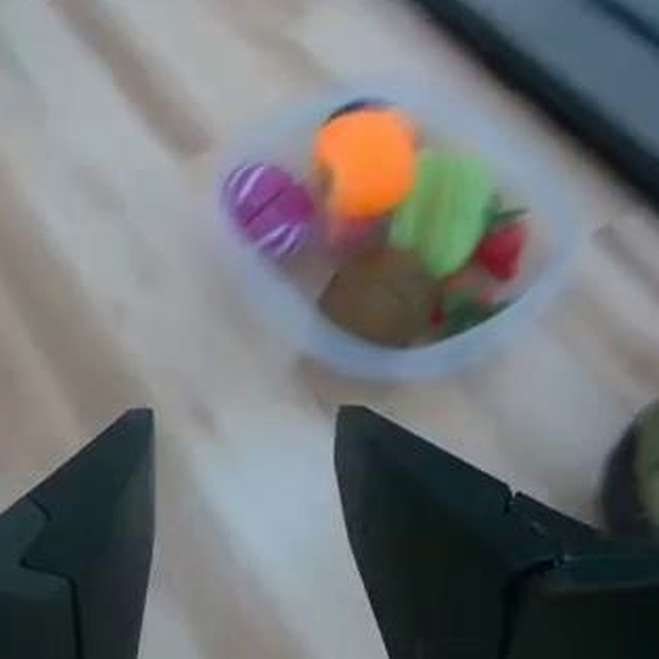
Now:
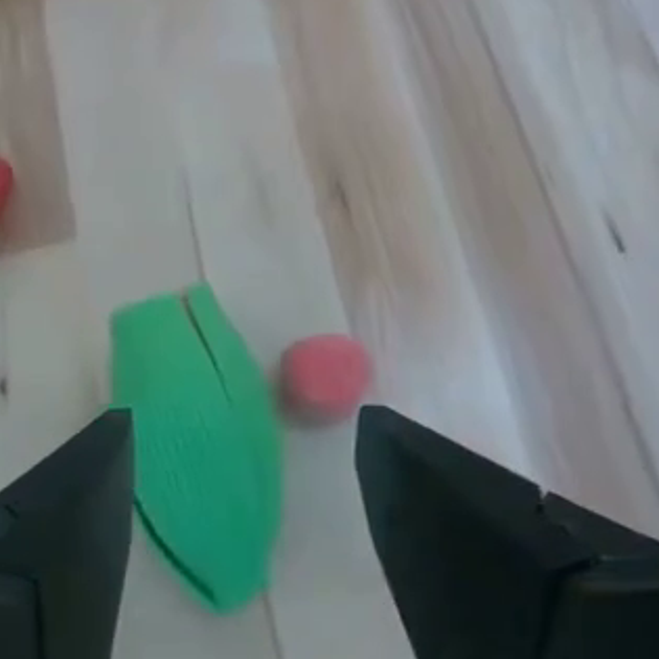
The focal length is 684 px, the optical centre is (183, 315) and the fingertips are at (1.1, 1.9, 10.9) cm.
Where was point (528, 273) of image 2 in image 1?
[73, 349]
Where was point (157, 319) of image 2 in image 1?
out of view
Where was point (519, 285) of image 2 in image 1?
[69, 357]
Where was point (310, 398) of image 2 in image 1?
out of view
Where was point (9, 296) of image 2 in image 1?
out of view
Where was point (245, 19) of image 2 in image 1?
out of view
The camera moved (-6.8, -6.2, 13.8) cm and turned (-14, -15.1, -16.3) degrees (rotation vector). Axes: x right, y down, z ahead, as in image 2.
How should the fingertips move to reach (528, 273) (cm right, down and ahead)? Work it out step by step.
Match in image 1: (73, 349)
Lens distortion: small
Without the rotation = (73, 349) rotated by (14, 15.1, 16.3) degrees = (272, 175)
Parallax in x = 272 - 528 = -256 px
Pixels from centre = 272 - 183 = 89 px
Depth = (focal length * move right - pixels from centre * move ahead) / parallax = (684 * (-6.8) - 89 * 13.8) / (-256) = (-4651.2 - 1228.2) / (-256) = -5879.4 / (-256) = 23.0 cm
Right of the camera = (x - centre x) * depth / focal length = (528 - 183) * 23.0 / 684 = 11.6 cm
Down from the camera = (y - centre y) * depth / focal length = (273 - 315) * 23.0 / 684 = -1.4 cm
From the fingertips = (right, down, depth) - fingertips = (11.6, -1.4, 23.0) - (1.1, 1.9, 10.9) = (10.5, -3.3, 12.1) cm
Is that point where the fingertips would close? no
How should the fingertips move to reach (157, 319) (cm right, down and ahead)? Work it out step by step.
Match in image 1: out of view, so can't triangulate
Depth ≈ 19.4 cm
Right of the camera = (x - centre x) * depth / focal length = (157 - 183) * 19.4 / 684 = -0.7 cm
Down from the camera = (y - centre y) * depth / focal length = (319 - 315) * 19.4 / 684 = 0.1 cm
From the fingertips = (right, down, depth) - fingertips = (-0.7, 0.1, 19.4) - (1.1, 1.9, 10.9) = (-1.8, -1.8, 8.5) cm
Is that point where the fingertips would close? no
